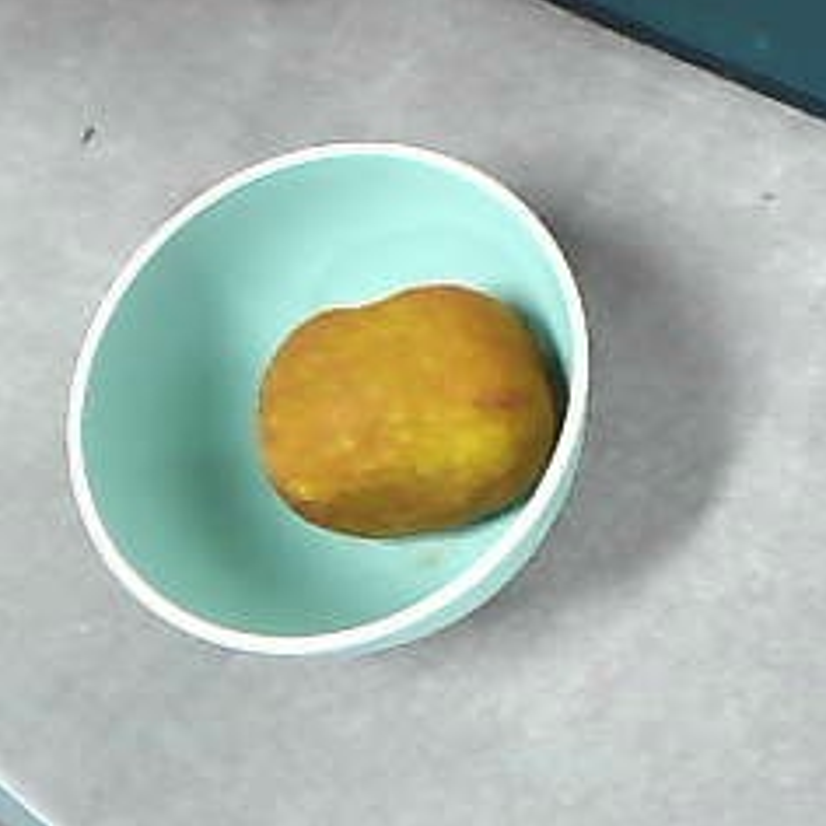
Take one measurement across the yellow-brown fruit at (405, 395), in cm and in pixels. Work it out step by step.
Real span ≈ 5.4 cm
Edges: (379, 300), (442, 529)
Span in the image = √((442 − 379)² + (529 − 300)²) = 238 px
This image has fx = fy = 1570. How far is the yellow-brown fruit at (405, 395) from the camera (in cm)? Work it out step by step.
Distance from the camera = focal length × real span / span in the image = 1570 × 5.4 / 238 = 35.6 cm
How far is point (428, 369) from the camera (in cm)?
34.7
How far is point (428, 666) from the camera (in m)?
0.373
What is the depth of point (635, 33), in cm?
41.6
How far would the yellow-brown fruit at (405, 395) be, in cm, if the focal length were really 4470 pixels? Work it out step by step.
Distance from the camera = focal length × real span / span in the image = 4470 × 5.4 / 238 = 101.4 cm
